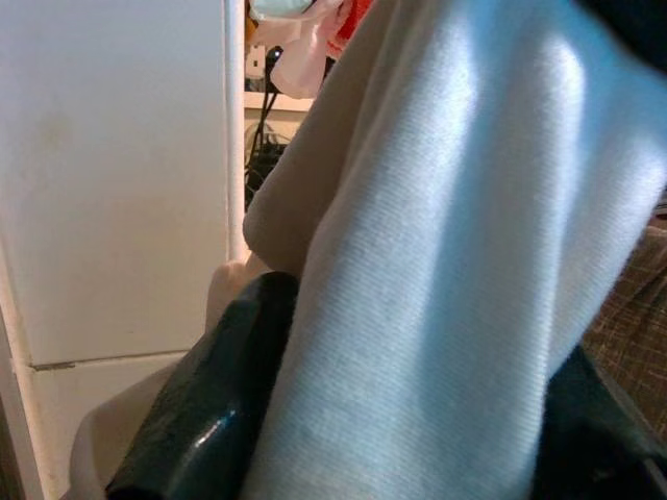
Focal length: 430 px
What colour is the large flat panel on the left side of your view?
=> The panel is white.
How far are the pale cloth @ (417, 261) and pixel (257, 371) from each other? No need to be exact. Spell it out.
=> Three centimetres
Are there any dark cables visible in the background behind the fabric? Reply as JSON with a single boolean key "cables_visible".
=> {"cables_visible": true}
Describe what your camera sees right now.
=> A pale, light-blue or greyish fabric hangs in folds close to the camera, covering much of the view, with dark, shiny gripper parts on either side of it. Behind it on the left is a plain white panel. Dark cables and some pink and red items show in the gap near the top, and a brown patterned surface is at the right.
